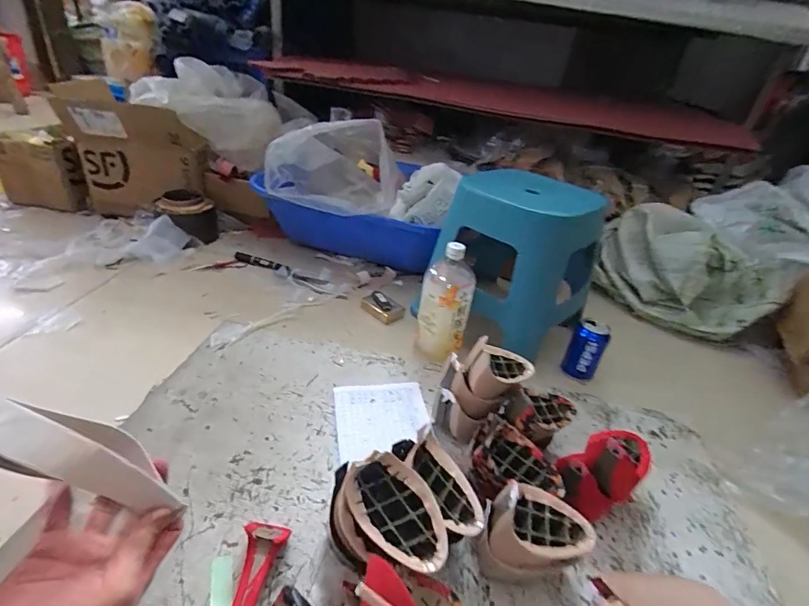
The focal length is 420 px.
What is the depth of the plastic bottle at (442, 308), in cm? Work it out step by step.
Edges: (458, 242), (430, 359)
Real size ≈ 22.5 cm
Size in pixels = √((458 - 430)² + (359 - 242)²) = 120 px
Depth = focal length · real size / size in pixels = 420 · 22.5 / 120 = 78.8 cm
